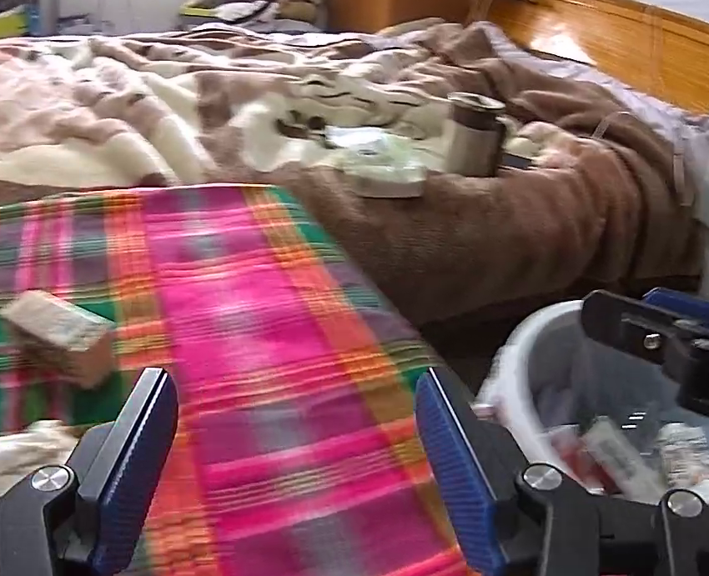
<question>Measure how much further back pixel (x=253, y=18) is relative to pixel (x=370, y=107).
Options: 2708 millimetres | 1228 millimetres | 1823 millimetres | 4021 millimetres</question>
<answer>1228 millimetres</answer>
<question>Measure how much further back pixel (x=598, y=29) is relative to pixel (x=554, y=411).
Options: 388 millimetres | 241 millimetres | 1011 millimetres | 627 millimetres</question>
<answer>1011 millimetres</answer>
<question>Measure how much further back pixel (x=475, y=272) is relative to pixel (x=66, y=179).
Options: 63 millimetres | 126 millimetres</question>
<answer>126 millimetres</answer>
